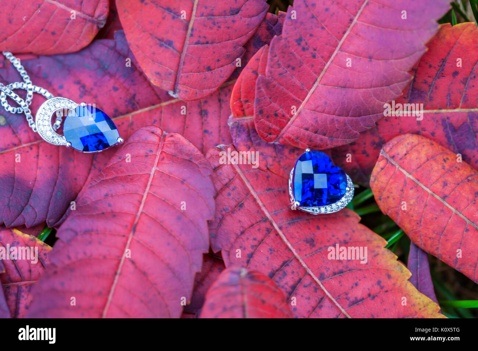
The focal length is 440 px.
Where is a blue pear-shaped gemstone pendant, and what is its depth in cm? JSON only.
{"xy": [77, 125], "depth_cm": 10.3}
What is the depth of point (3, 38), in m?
0.106
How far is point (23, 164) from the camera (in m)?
0.106
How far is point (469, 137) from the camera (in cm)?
10.5
